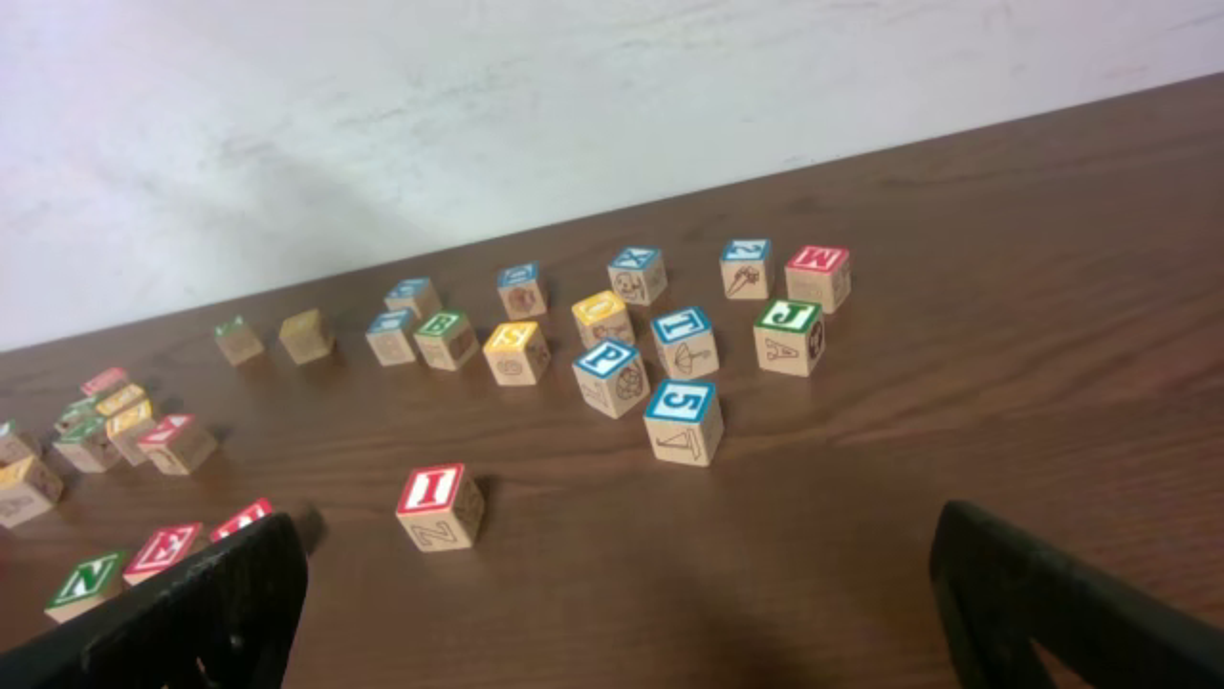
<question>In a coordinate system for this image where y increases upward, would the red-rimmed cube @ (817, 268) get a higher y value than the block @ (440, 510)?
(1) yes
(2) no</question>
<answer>1</answer>
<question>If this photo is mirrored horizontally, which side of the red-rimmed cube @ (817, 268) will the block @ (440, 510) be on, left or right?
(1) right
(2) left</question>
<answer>1</answer>
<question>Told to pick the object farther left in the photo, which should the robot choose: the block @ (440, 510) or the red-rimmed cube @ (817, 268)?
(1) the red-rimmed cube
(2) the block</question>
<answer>2</answer>
